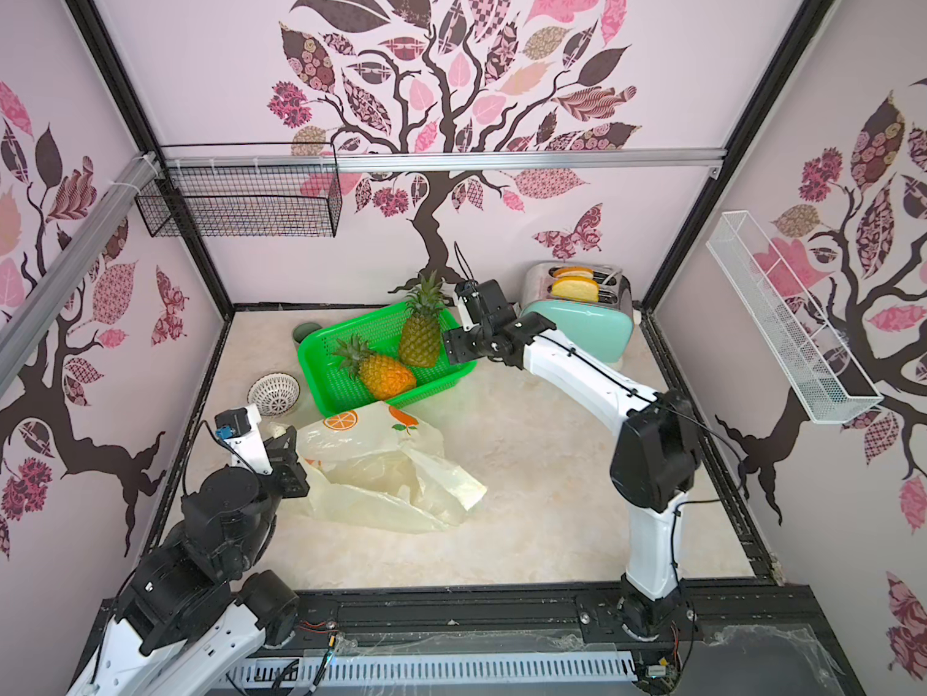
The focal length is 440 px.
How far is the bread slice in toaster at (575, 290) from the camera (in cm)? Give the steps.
Edge pixels: (551, 290), (599, 290)
Actual size ≈ 10.3 cm
Apparent size = 599 − 551 = 48 px
Depth = focal length × actual size ÷ apparent size = 440 × 10.3 ÷ 48 = 94.4 cm
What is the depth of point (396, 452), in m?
0.674
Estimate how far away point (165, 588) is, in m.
0.443
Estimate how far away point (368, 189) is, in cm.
102.0
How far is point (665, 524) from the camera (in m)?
0.566
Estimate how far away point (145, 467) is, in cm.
91.4
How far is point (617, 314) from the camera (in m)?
0.980
